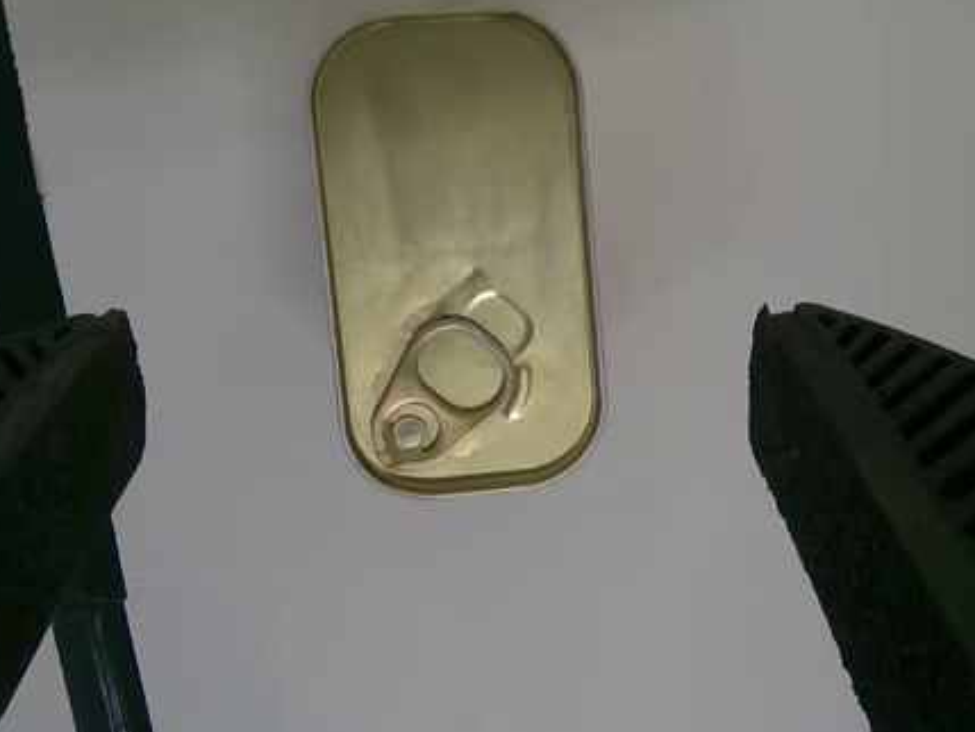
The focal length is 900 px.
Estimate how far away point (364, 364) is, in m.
0.19
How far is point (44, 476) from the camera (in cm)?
9.0
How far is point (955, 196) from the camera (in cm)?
24.7
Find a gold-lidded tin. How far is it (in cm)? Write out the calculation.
Pixel: (446, 117)
Endpoints: (437, 14), (480, 489)
Apparent size = √((480 − 437)² + (489 − 14)²) = 477 px
True size ≈ 9.9 cm
Distance from the camera = focal length × true size / apparent size = 900 × 9.9 / 477 = 18.7 cm
